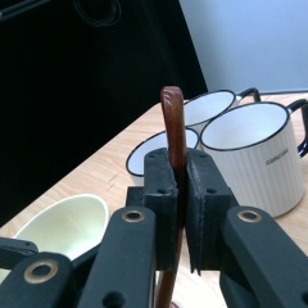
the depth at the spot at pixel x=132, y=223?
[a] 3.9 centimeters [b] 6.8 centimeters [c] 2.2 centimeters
[b] 6.8 centimeters

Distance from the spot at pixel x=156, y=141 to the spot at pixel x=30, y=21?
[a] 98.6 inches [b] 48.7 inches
[b] 48.7 inches

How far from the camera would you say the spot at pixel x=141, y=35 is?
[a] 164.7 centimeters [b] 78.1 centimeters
[a] 164.7 centimeters

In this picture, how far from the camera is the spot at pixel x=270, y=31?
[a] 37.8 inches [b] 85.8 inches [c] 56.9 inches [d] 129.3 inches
[c] 56.9 inches

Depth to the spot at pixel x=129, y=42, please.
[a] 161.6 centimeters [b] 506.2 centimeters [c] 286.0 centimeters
[a] 161.6 centimeters

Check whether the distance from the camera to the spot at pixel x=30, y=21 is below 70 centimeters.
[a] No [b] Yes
[a] No

